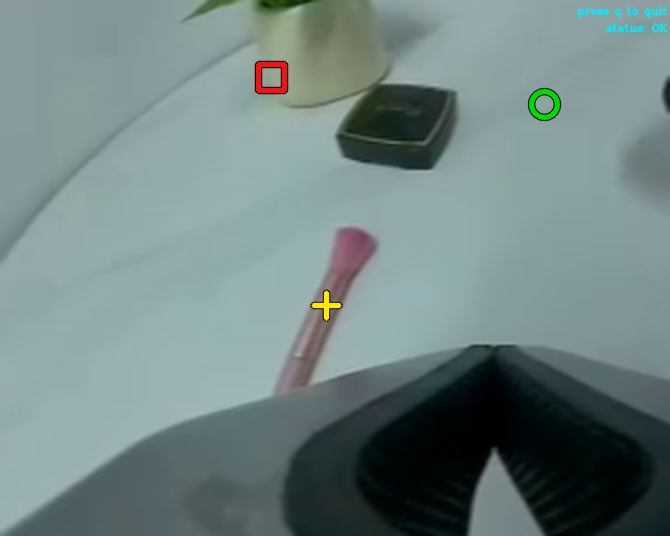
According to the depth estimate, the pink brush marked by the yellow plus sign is 17.6cm from the camera.
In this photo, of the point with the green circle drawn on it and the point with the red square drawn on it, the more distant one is the point with the red square drawn on it.
